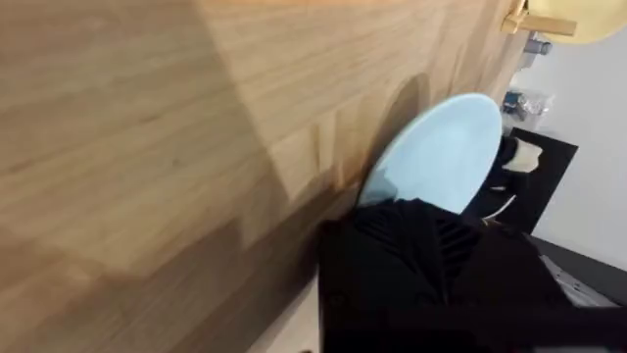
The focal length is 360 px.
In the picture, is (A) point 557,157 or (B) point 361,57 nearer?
(B) point 361,57

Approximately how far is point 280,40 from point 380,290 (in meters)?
0.092

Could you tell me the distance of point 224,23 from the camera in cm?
7.1

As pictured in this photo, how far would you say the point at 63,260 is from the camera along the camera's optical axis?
0.199 feet

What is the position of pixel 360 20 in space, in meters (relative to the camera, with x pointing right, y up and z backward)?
(0.016, 0.053, -0.118)

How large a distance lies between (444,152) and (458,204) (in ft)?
0.142

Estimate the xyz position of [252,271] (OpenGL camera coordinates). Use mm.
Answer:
(-19, -30, -119)

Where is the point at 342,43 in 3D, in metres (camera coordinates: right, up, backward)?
(0.010, 0.044, -0.115)

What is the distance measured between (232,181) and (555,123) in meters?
2.742

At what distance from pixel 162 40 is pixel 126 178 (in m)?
0.025

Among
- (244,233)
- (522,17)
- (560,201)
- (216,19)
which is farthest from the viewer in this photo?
(560,201)

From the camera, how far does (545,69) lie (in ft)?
7.383

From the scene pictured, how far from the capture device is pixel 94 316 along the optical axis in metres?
0.071

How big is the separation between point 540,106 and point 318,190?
8.725 ft

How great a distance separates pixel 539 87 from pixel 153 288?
2.744m

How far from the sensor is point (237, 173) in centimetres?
9.3

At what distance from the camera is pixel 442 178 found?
0.692ft

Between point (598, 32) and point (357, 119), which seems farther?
point (598, 32)

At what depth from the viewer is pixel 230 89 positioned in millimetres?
80

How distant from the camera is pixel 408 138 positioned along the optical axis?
0.604 ft

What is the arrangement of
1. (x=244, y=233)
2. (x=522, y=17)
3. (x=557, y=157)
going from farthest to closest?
(x=557, y=157)
(x=522, y=17)
(x=244, y=233)

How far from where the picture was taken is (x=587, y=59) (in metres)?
2.132

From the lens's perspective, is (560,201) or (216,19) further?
(560,201)
